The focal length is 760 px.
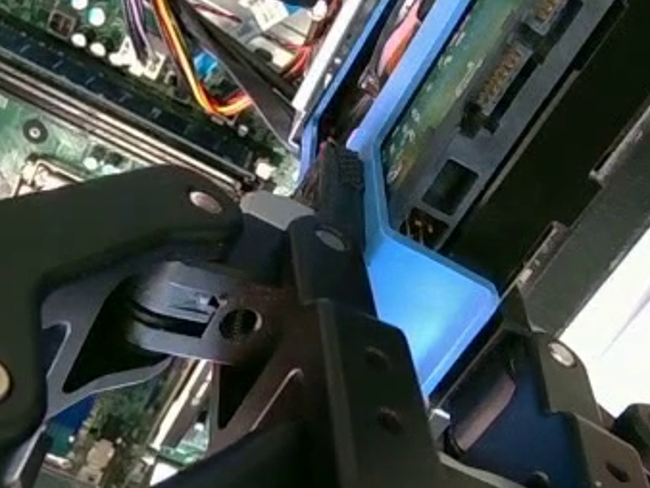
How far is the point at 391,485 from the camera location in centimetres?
7.2

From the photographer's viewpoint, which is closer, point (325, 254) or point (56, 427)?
point (325, 254)

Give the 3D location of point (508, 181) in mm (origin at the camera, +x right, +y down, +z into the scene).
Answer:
(35, -12, 145)

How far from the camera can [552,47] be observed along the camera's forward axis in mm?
137

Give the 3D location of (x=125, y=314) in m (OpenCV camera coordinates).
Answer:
(-0.027, 0.010, 0.104)

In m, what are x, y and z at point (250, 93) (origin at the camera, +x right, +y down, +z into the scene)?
(-0.029, -0.059, 0.302)

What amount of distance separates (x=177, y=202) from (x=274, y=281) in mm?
19

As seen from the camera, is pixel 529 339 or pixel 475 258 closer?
pixel 529 339

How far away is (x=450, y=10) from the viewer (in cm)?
15.0

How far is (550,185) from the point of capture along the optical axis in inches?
5.67

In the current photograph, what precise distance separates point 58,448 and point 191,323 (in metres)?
0.365

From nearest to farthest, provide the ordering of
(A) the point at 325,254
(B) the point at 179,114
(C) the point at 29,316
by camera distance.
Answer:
(C) the point at 29,316
(A) the point at 325,254
(B) the point at 179,114

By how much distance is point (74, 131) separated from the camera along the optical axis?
37.5cm

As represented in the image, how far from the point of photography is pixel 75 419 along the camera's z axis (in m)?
0.441

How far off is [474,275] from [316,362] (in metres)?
0.052

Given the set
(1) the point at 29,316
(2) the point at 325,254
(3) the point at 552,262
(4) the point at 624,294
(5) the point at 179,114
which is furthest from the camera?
(4) the point at 624,294

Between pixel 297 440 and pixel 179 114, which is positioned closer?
pixel 297 440

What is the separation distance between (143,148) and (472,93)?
258mm

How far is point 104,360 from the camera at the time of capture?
103 millimetres

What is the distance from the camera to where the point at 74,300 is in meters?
0.089

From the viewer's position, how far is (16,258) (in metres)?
0.082

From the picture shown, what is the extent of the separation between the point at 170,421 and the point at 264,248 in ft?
0.885

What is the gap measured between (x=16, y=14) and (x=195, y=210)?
0.951 feet
